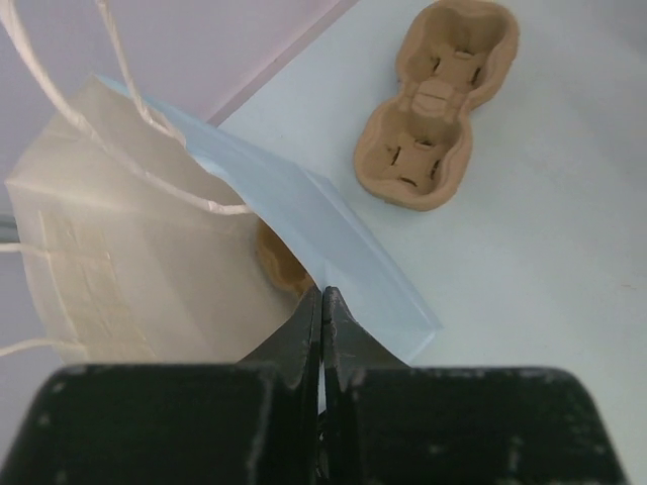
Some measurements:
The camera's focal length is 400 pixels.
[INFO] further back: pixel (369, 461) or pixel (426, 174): Pixel (426, 174).
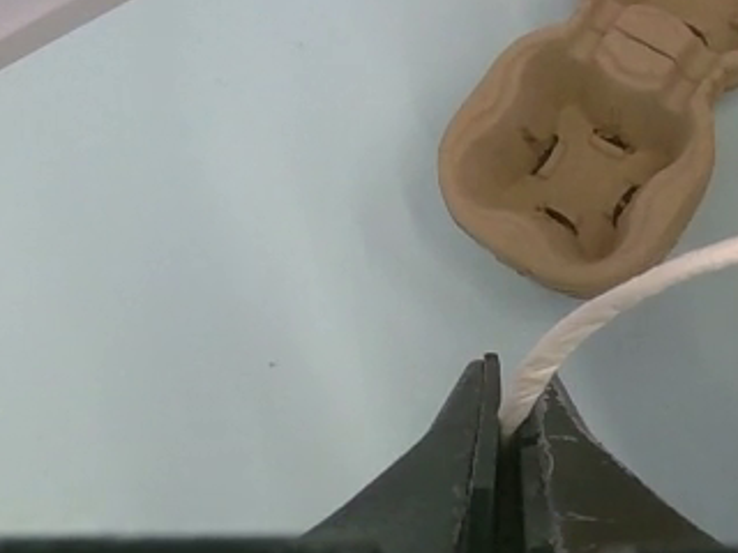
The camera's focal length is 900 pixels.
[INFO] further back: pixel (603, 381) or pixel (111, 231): Pixel (111, 231).
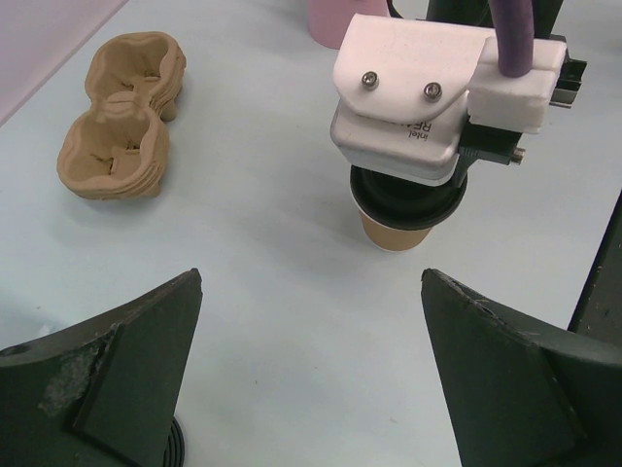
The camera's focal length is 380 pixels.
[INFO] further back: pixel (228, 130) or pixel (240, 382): Pixel (228, 130).
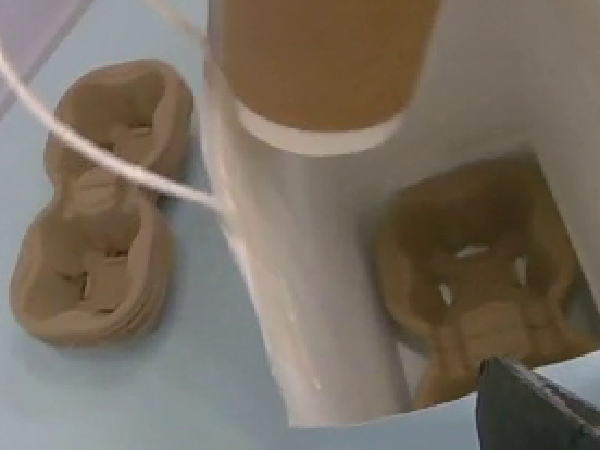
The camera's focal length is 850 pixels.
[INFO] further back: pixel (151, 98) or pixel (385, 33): Pixel (151, 98).
